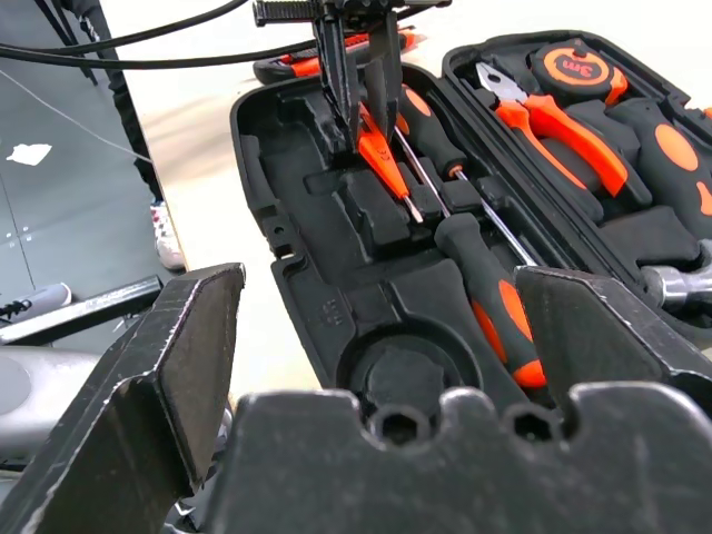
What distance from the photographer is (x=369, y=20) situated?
247 millimetres

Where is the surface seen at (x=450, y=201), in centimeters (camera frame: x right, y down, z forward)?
(5.2, -3.3, 23.7)

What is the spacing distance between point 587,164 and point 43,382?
1.357 ft

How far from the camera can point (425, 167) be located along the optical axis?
0.847 ft

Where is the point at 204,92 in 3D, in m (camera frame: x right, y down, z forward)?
(-0.109, -0.125, 0.325)

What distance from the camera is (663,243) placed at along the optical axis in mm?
221

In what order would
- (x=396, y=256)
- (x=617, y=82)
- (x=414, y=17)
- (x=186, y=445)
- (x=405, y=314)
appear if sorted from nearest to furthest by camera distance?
(x=186, y=445), (x=405, y=314), (x=396, y=256), (x=617, y=82), (x=414, y=17)

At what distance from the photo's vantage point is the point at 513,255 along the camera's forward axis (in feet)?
0.740

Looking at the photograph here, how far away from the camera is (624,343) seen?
65 mm

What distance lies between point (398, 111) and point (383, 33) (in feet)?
0.160

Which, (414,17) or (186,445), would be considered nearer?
(186,445)

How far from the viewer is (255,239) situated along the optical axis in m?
0.244

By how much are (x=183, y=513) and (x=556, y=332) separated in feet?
0.241

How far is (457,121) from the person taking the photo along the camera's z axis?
0.275 metres

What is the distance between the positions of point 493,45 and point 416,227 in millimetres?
175

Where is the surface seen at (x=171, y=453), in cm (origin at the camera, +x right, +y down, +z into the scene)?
(-2.7, 2.8, 6.5)

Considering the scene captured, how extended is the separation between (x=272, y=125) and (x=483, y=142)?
13.4 centimetres

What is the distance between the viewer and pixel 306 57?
0.329m

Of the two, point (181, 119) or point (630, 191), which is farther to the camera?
point (181, 119)

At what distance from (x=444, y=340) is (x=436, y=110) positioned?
6.48 inches

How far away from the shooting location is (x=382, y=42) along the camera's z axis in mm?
251

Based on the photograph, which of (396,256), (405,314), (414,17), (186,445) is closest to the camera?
(186,445)

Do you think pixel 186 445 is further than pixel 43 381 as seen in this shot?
No
